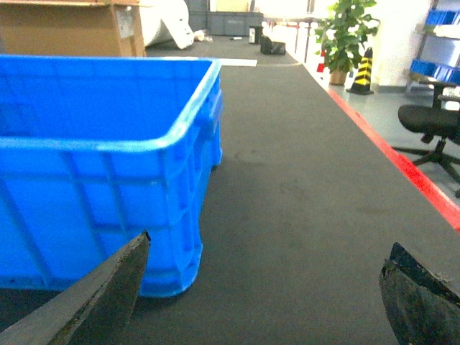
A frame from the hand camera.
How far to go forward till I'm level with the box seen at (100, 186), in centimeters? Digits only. 11.0
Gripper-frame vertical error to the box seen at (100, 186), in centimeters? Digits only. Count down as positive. 4.5
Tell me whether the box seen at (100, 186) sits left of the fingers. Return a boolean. true
